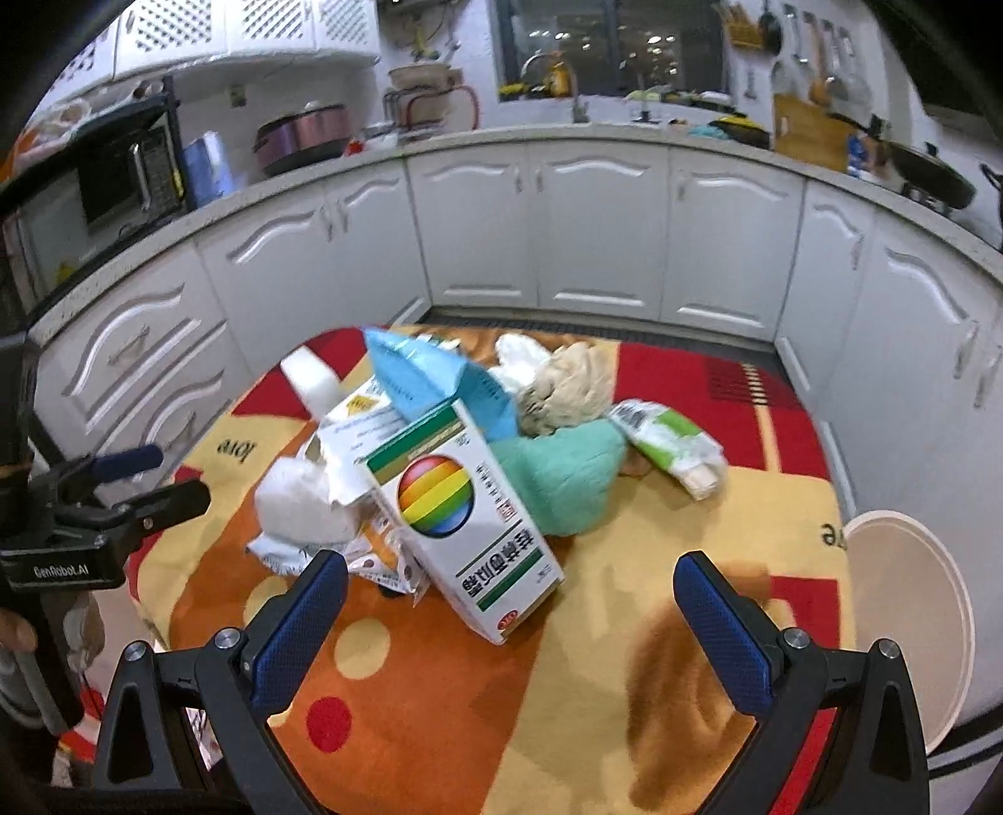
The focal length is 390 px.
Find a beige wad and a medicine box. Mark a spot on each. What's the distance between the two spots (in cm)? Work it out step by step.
Beige wad: pixel (568, 386), depth ≈ 22.4 cm
Medicine box: pixel (464, 508), depth ≈ 15.9 cm
Difference in the image plane ≈ 8.1 cm
Depth difference = 22.4 - 15.9 = 6.5 cm
Total distance = sqrt(difference in the image plane^2 + depth difference^2) = sqrt(8.1^2 + 6.5^2) = 10.4 cm
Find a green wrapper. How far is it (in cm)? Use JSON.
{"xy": [671, 439], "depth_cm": 20.2}
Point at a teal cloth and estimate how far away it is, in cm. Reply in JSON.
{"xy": [565, 477], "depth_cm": 19.2}
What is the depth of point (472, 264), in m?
1.347
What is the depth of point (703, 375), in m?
0.308
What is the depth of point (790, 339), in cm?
100.3
